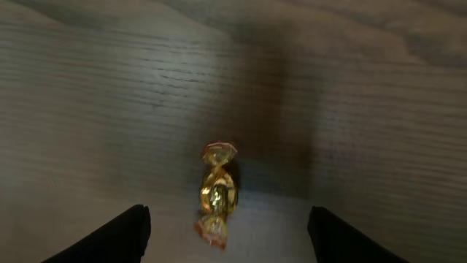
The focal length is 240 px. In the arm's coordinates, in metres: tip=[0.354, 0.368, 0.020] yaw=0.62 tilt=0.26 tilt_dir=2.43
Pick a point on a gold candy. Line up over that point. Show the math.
Gold candy: at (217, 199)
Spot straight below the gripper: (235, 188)
Offset right in the image ≈ -0.009 m
Offset up in the image ≈ -0.004 m
Image right, in the arm's axes = (cos(yaw), sin(yaw)) = (cos(0.62), sin(0.62)) = (0.814, 0.581)
Image up, in the arm's axes = (-sin(yaw), cos(yaw)) = (-0.581, 0.814)
Move = offset right * image right + offset up * image up = -0.009 * (0.814, 0.581) + (-0.004) * (-0.581, 0.814) = (-0.005, -0.008) m
Target = tip + move = (0.354, 0.368) + (-0.005, -0.008) = (0.349, 0.360) m
Length of the move = sqrt((-0.005)^2 + (-0.008)^2) = 0.009 m
Lined up to begin with (within 0.02 m)? 0.009 < 0.02, so yes
